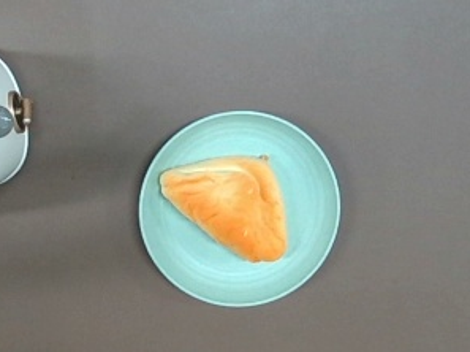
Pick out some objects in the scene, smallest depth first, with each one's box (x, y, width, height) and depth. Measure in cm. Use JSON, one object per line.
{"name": "bread slice", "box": [160, 155, 128, 107], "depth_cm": 58.5}
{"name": "light green plate", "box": [139, 111, 201, 195], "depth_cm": 62.6}

